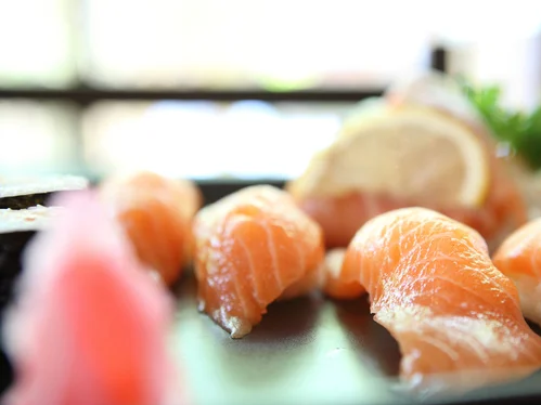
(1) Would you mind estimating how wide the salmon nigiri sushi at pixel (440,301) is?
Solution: Close to 31 mm.
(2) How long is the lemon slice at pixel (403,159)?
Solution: I'd put the lemon slice at pixel (403,159) at 60 mm.
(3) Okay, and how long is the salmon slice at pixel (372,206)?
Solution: I'd put the salmon slice at pixel (372,206) at 73 mm.
